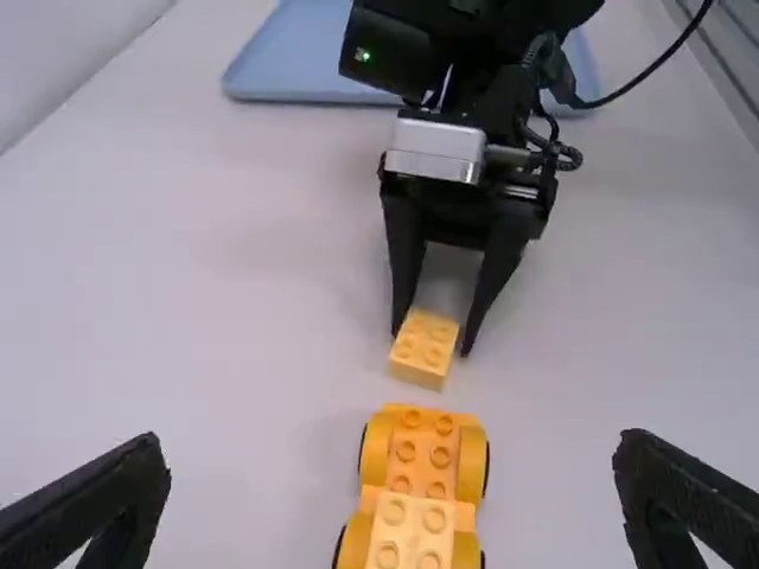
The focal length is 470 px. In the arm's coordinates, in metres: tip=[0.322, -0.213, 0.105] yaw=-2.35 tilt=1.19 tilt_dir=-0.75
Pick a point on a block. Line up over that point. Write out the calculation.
Block: at (425, 340)
Spot straight below the gripper: (415, 565)
Error right in the image ≈ 0.010 m
Error up in the image ≈ 0.114 m
Image right, in the arm's axes = (cos(yaw), sin(yaw)) = (cos(-2.35), sin(-2.35)) = (-0.703, -0.711)
Image up, in the arm's axes = (-sin(yaw), cos(yaw)) = (0.711, -0.703)
Move = error right * image right + error up * image up = 0.010 * (-0.703, -0.711) + 0.114 * (0.711, -0.703) = (0.074, -0.087) m
Target = tip + move = (0.322, -0.213) + (0.074, -0.087) = (0.396, -0.300) m
Length of the move = sqrt(0.074^2 + (-0.087)^2) = 0.114 m
Lined up before the move (within 0.02 m)? 0.114 >= 0.02, so no
